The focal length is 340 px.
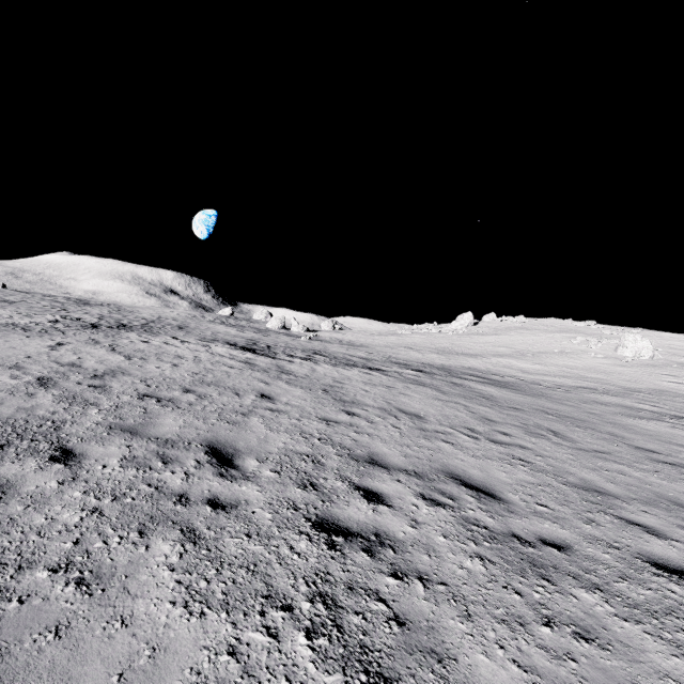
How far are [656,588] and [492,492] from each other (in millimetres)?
2049

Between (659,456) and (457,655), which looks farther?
(659,456)

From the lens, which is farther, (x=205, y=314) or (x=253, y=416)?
(x=205, y=314)

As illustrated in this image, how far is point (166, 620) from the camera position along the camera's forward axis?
246cm

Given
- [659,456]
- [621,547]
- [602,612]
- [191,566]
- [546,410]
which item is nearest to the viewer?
[191,566]

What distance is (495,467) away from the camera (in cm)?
657

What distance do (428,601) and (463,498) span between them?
231 cm

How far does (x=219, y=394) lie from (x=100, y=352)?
6.36 meters

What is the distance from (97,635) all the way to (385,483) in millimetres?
3703

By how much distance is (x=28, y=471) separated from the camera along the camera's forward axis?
401cm

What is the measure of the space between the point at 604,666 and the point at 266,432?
17.4ft

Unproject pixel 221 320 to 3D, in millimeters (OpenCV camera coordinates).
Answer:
(-18809, -3427, 53500)

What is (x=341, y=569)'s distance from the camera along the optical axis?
3.25 metres

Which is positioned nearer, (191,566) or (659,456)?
(191,566)

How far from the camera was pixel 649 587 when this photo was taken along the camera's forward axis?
370cm

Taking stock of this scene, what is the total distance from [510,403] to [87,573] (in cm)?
1388

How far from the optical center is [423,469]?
5941 millimetres

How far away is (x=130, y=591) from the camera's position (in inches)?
104

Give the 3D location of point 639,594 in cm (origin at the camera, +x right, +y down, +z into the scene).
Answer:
(309, 262, 355)

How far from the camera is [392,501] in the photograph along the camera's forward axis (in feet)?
15.3

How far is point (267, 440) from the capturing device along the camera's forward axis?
20.2 ft

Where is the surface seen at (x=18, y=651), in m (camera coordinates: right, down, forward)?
(-1.98, 1.90, 2.10)

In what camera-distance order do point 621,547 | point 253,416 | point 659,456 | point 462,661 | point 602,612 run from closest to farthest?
1. point 462,661
2. point 602,612
3. point 621,547
4. point 253,416
5. point 659,456
